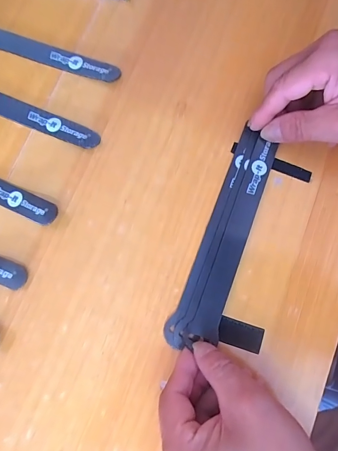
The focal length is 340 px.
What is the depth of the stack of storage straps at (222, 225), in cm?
27.5
